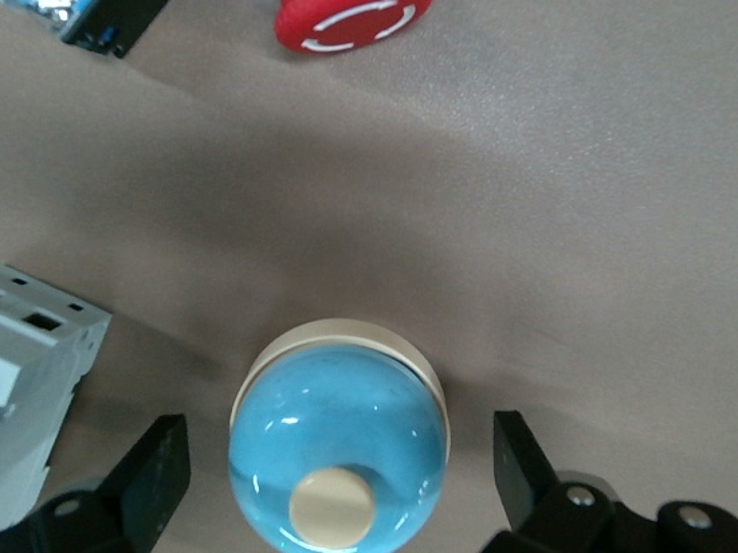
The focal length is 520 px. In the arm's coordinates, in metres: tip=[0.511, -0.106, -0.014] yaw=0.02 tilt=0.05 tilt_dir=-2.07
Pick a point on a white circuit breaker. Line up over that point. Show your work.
White circuit breaker: pixel (3, 344)
Where the gripper would land: (340, 422)
Offset right in the image ≈ -0.073 m
Offset up in the image ≈ 0.042 m
Image right, in the arm's axes = (cos(yaw), sin(yaw)) = (cos(0.02), sin(0.02)) = (1.000, 0.020)
Image up, in the arm's axes = (-sin(yaw), cos(yaw)) = (-0.020, 1.000)
Move = offset right × image right + offset up × image up = -0.073 × (1.000, 0.020) + 0.042 × (-0.020, 1.000) = (-0.074, 0.041) m
New position = tip + move = (0.511, -0.106) + (-0.074, 0.041) = (0.437, -0.065) m
Distance to move = √((-0.074)² + 0.041²) = 0.085 m
Lined up to begin with (within 0.02 m)? 0.085 ≥ 0.02, so no
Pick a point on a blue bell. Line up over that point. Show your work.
Blue bell: pixel (338, 439)
Where the gripper would land: (340, 422)
Offset right in the image ≈ 0.003 m
Offset up in the image ≈ 0.018 m, ignoring height (the point only appears below the landing spot because of the viewpoint)
Image right, in the arm's axes = (cos(yaw), sin(yaw)) = (cos(0.02), sin(0.02)) = (1.000, 0.020)
Image up, in the arm's axes = (-sin(yaw), cos(yaw)) = (-0.020, 1.000)
Move = offset right × image right + offset up × image up = 0.003 × (1.000, 0.020) + 0.018 × (-0.020, 1.000) = (0.003, 0.018) m
New position = tip + move = (0.511, -0.106) + (0.003, 0.018) = (0.514, -0.088) m
Distance to move = √(0.003² + 0.018²) = 0.018 m
Lined up to begin with (within 0.02 m)? 0.018 < 0.02, so yes
